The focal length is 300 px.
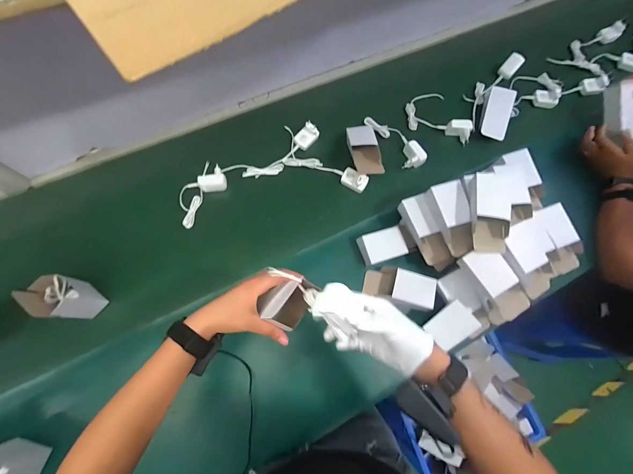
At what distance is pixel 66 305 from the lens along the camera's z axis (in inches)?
21.05

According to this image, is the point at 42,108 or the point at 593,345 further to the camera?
the point at 593,345

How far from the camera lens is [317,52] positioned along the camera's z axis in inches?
30.78

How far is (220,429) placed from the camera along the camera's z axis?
0.655 meters

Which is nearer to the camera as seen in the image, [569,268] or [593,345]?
[569,268]

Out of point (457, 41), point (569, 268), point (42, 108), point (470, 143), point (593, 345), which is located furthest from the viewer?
point (593, 345)

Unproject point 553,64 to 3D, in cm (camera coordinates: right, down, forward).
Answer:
(71.6, -52.3, 91.0)

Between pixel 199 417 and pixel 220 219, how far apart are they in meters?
0.457

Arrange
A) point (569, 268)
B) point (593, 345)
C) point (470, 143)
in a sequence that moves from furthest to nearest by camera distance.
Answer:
point (593, 345), point (470, 143), point (569, 268)

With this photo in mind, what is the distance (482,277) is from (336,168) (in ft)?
1.351

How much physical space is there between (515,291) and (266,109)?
0.691m

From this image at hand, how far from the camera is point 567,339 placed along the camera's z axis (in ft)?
3.726

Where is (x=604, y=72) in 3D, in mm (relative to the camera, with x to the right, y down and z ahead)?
(850, -487, 889)

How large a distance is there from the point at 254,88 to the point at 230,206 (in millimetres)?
311

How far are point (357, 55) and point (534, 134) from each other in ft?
1.801

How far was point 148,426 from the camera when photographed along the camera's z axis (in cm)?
33.4

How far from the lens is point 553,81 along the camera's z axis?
0.867 metres

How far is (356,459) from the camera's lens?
1.470ft

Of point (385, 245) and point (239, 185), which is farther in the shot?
point (239, 185)

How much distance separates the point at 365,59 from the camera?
0.857 meters

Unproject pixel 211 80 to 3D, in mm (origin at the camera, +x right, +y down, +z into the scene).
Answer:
(-250, -370, 713)

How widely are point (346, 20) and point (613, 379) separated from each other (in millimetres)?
1608

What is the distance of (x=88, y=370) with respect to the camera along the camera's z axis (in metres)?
0.591
